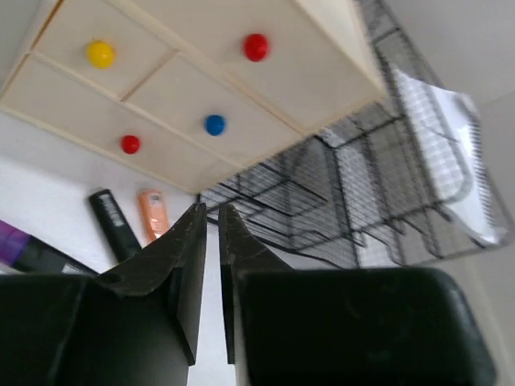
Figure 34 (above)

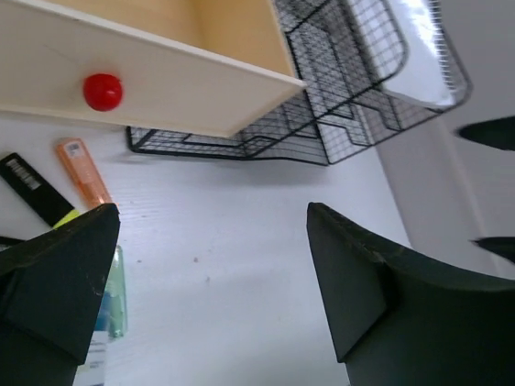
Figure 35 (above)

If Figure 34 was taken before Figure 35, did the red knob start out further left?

no

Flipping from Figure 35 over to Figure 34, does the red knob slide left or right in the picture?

right

